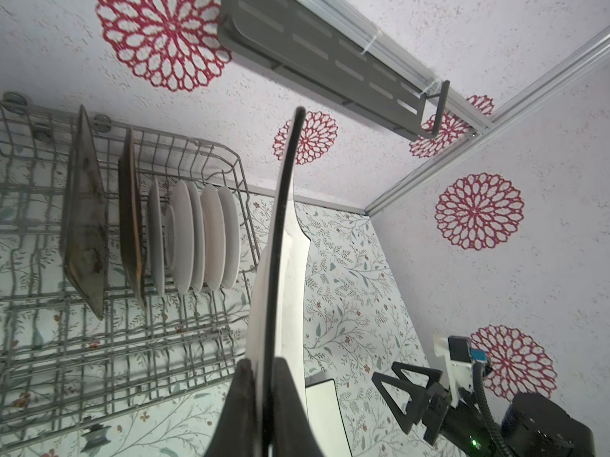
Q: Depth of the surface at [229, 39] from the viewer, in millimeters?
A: 325 mm
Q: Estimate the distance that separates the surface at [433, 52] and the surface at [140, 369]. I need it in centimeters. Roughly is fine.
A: 76 cm
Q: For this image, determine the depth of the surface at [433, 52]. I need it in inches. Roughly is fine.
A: 22 in
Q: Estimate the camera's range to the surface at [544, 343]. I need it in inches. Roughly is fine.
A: 28 in
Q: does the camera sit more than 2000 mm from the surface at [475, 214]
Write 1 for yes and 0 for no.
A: 0
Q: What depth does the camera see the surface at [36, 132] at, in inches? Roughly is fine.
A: 16 in
